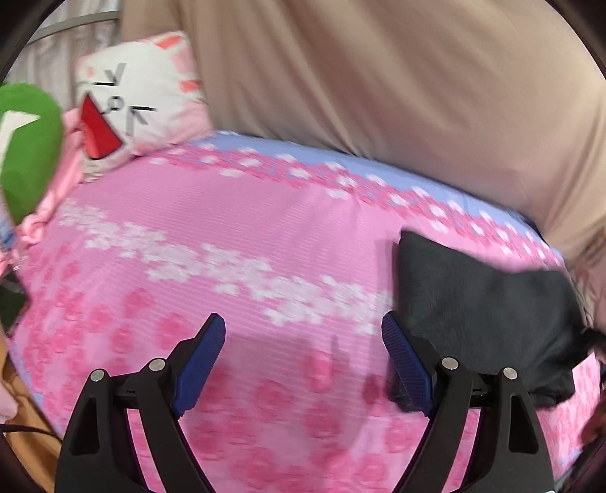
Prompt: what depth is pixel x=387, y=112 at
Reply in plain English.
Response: The camera is 38.5 centimetres from pixel x=387, y=112.

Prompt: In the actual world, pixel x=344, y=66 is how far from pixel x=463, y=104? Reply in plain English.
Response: Looks like 24.1 centimetres.

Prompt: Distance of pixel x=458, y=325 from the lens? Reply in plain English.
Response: About 20.4 centimetres.

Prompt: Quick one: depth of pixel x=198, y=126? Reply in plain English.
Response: Estimated at 48.8 centimetres.

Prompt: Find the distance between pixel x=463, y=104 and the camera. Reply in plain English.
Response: That's 29.4 centimetres.

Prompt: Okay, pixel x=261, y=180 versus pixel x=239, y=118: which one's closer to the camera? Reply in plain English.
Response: Pixel x=261, y=180, by the look of it.

